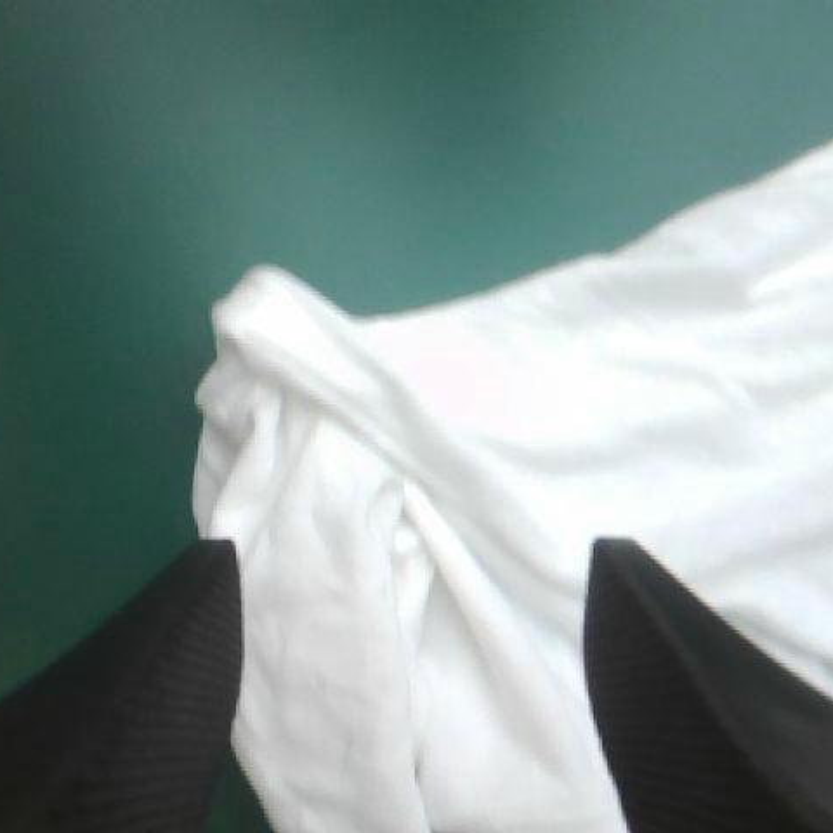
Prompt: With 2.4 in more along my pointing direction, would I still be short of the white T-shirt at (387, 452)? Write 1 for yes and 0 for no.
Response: 1

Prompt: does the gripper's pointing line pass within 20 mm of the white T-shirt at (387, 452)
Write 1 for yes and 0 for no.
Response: 0

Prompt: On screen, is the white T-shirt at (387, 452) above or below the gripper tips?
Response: above

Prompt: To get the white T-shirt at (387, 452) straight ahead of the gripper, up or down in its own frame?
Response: down

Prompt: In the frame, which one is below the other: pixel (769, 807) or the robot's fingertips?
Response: pixel (769, 807)

